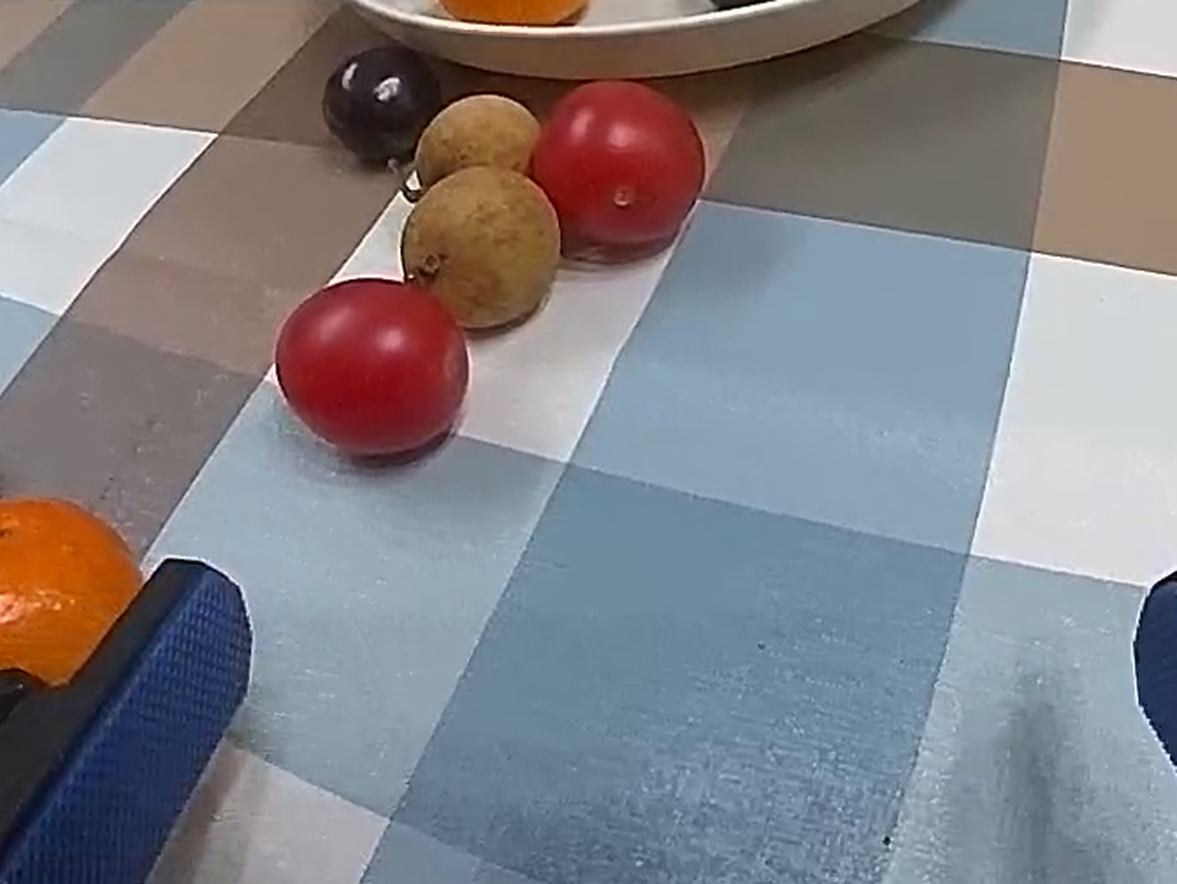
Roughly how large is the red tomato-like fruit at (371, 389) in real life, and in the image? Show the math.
Physical span ≈ 2.8 cm
Edge pixels: (371, 280), (371, 456)
Span in the image = 456 − 280 = 176 px
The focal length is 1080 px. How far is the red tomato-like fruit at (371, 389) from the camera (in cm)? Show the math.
Depth = focal length × physical span ÷ span in the image = 1080 × 2.8 ÷ 176 = 17.2 cm
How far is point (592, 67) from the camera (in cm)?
22.3
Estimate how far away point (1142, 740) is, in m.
0.13
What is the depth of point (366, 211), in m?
0.23
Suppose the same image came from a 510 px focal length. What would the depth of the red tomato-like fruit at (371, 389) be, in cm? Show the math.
Depth = focal length × physical span ÷ span in the image = 510 × 2.8 ÷ 176 = 8.1 cm
